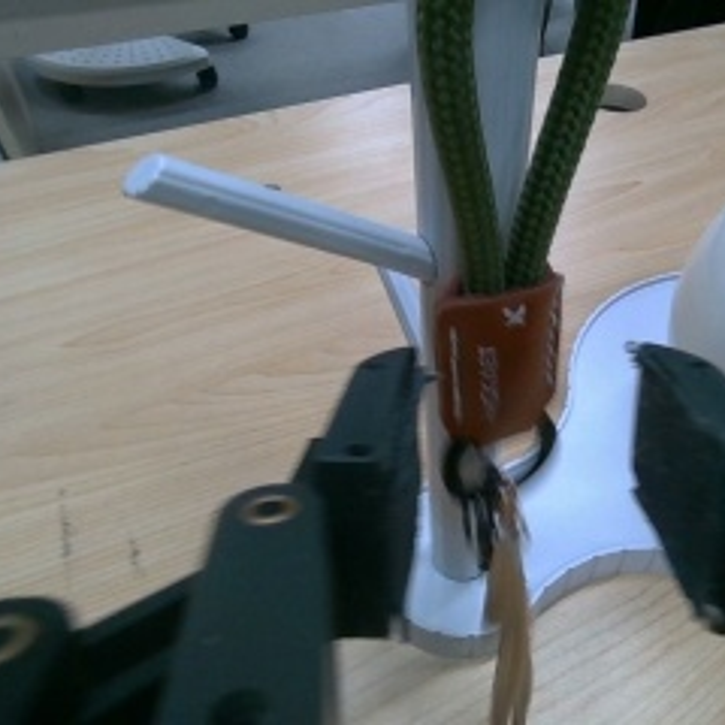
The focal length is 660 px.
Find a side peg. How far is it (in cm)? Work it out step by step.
Position in the image: (279, 212)
Endpoints: (129, 171), (429, 255)
Size in pixels = √((429 - 129)² + (255 - 171)²) = 312 px
Physical size ≈ 4.2 cm
Depth = focal length × physical size / size in pixels = 660 × 4.2 / 312 = 8.9 cm
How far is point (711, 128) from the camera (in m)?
0.461
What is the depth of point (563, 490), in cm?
23.9
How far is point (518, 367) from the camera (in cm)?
9.8
